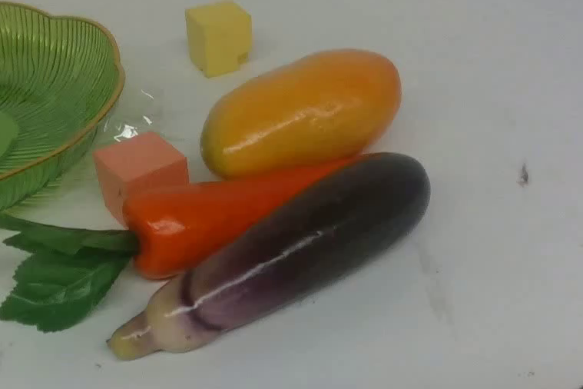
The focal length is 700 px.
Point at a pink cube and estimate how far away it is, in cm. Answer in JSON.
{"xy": [140, 164], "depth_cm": 34.3}
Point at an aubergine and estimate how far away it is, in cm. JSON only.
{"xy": [359, 209], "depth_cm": 30.4}
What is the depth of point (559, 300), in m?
0.303
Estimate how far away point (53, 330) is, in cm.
30.8
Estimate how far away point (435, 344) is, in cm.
28.9
